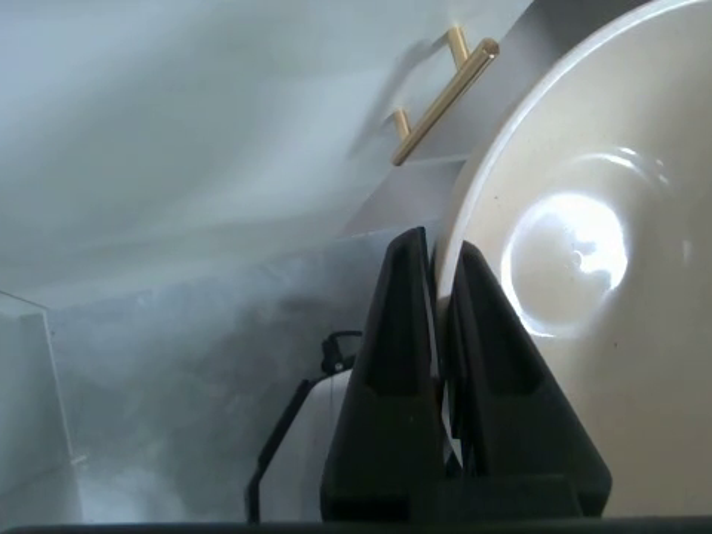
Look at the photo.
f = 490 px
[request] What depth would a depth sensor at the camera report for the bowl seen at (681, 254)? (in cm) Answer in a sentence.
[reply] I'd estimate 15.1 cm.
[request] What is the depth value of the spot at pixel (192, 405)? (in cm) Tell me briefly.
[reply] 80.0 cm from the camera.
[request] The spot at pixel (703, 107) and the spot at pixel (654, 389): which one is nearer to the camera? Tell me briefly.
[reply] The spot at pixel (703, 107), by the look of it.
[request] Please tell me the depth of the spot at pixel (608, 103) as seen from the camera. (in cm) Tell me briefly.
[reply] Somewhere near 12.4 cm.
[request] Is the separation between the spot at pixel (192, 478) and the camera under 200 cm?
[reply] yes
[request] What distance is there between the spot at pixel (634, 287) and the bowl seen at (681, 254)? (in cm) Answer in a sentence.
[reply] It's about 1.9 cm.
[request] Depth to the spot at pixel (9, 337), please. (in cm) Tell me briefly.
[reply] Looks like 63.5 cm.
